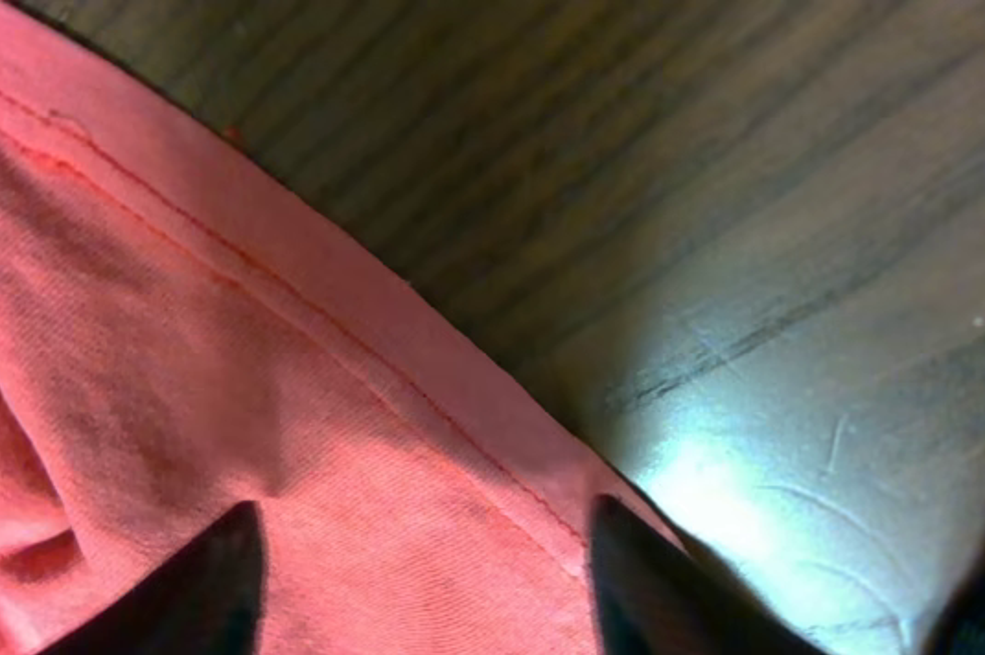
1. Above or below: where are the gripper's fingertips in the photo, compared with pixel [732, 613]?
In the photo, the gripper's fingertips are above pixel [732, 613].
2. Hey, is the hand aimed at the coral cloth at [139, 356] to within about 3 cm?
no
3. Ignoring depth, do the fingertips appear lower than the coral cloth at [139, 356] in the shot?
Yes.
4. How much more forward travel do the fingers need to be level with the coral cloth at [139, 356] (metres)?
Around 0.014 m to go.
